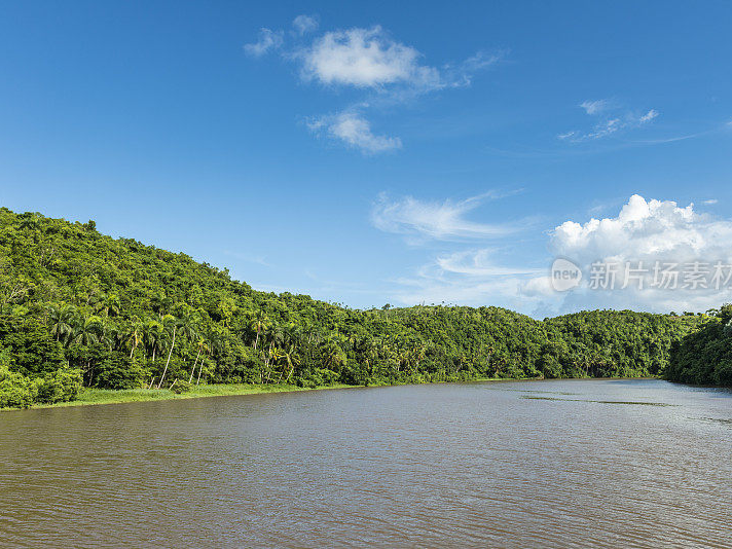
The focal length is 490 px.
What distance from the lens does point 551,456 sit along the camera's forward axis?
2915 centimetres

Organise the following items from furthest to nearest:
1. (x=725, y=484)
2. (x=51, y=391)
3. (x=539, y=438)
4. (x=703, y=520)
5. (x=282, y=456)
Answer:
(x=51, y=391), (x=539, y=438), (x=282, y=456), (x=725, y=484), (x=703, y=520)

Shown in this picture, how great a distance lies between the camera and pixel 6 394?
5034cm

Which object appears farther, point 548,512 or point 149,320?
point 149,320

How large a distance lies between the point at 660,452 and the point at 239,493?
25.1 meters

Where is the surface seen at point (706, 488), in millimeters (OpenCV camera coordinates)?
(15138, 9526, 21777)

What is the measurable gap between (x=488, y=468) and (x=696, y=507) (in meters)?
9.66

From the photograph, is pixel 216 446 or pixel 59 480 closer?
pixel 59 480

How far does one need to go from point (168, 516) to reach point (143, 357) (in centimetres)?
6062

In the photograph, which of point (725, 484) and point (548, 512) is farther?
point (725, 484)

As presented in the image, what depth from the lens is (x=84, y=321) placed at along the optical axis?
66.6 m

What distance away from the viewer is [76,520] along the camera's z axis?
59.6 ft

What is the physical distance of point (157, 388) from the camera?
243ft

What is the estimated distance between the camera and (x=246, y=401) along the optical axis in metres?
69.6

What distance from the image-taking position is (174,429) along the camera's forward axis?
133 feet

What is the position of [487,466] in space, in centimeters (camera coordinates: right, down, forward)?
(666, 1049, 2686)

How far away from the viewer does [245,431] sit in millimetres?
40226

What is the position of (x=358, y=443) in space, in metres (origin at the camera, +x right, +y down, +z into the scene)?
(-0.54, 11.81, 34.31)

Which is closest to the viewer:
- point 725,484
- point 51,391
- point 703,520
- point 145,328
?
point 703,520

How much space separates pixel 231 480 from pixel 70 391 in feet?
145

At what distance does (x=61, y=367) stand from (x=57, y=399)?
15.2 ft

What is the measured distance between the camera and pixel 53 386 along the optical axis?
5562cm

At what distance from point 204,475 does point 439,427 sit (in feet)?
76.6
